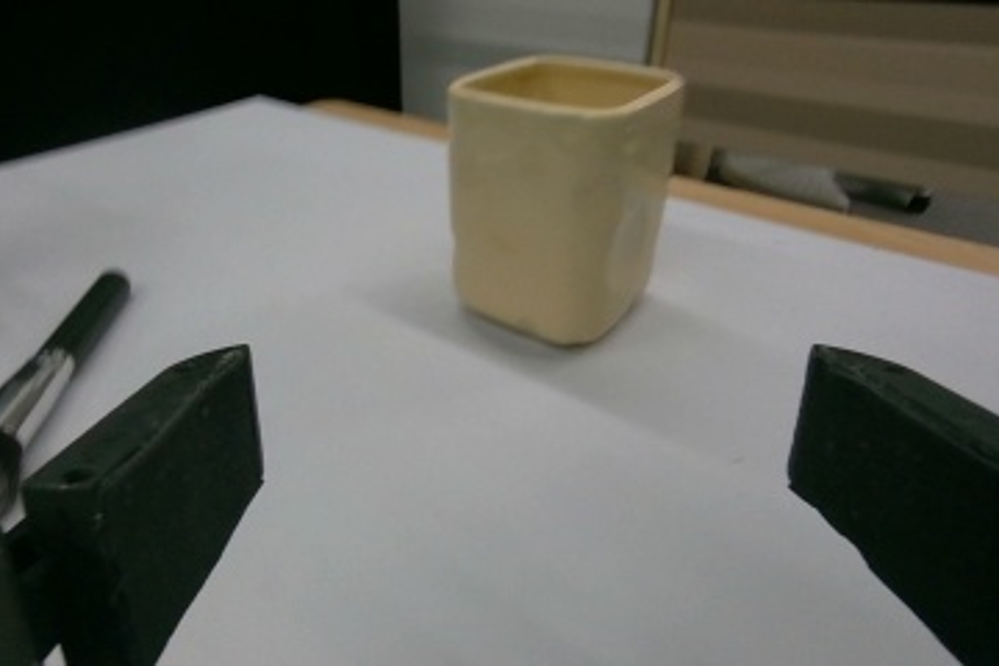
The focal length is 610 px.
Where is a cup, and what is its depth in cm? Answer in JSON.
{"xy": [564, 120], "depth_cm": 21.9}
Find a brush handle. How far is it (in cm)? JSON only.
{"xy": [20, 406], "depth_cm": 23.4}
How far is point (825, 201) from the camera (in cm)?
168.2
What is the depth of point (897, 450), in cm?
7.2
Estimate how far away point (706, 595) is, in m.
0.181
